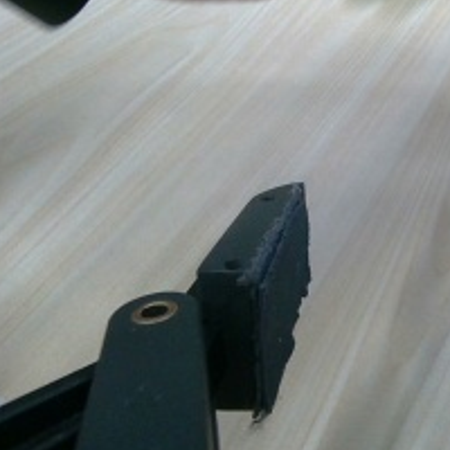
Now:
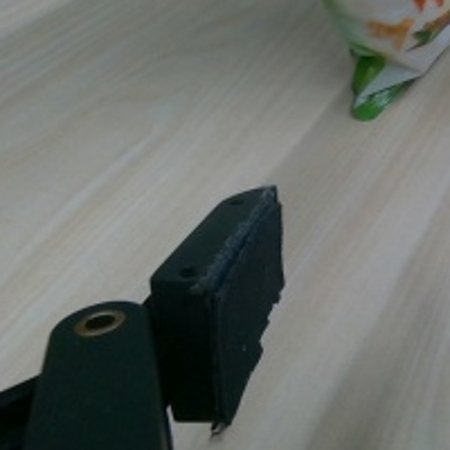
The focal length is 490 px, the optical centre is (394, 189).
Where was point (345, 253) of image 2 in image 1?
[356, 130]
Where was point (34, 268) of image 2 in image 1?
[108, 148]
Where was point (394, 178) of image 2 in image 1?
[396, 77]
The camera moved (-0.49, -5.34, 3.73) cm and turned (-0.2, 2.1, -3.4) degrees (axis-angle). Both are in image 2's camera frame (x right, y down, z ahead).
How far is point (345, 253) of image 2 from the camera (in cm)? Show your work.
Match in image 1: (356, 130)
Lens distortion: small
Without the rotation = (356, 130) rotated by (0.2, -2.1, 3.4) degrees = (342, 125)
Parallax in y = 125 - 253 = -128 px
Pixels from centre = 125 - 189 = -64 px
Depth = (focal length × move down - pixels from centre × move ahead) / parallax = (490 × (-5.34) - (-64) × 3.73) / (-128) = (-2616.6 - (-238.72)) / (-128) = -2377.88 / (-128) = 18.6 cm
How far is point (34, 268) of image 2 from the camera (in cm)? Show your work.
Match in image 1: (108, 148)
Lens distortion: small
Without the rotation = (108, 148) rotated by (0.2, -2.1, 3.4) degrees = (86, 128)
Parallax in y = 128 - 268 = -140 px
Pixels from centre = 128 - 189 = -61 px
Depth = (focal length × move down - pixels from centre × move ahead) / parallax = (490 × (-5.34) - (-61) × 3.73) / (-140) = (-2616.6 - (-227.53)) / (-140) = -2389.07 / (-140) = 17.1 cm
